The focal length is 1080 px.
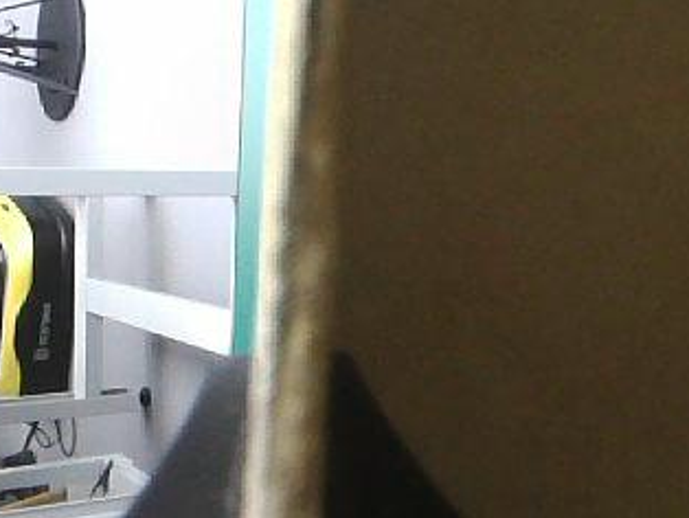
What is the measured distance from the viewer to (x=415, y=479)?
0.092m

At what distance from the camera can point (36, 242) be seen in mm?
2492

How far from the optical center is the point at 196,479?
9.1 cm

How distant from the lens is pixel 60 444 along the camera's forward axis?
8.612 ft

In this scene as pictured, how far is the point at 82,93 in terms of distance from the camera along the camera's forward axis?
2536mm

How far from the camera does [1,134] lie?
308.1cm

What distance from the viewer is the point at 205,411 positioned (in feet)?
0.336

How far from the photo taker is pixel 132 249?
2.312m
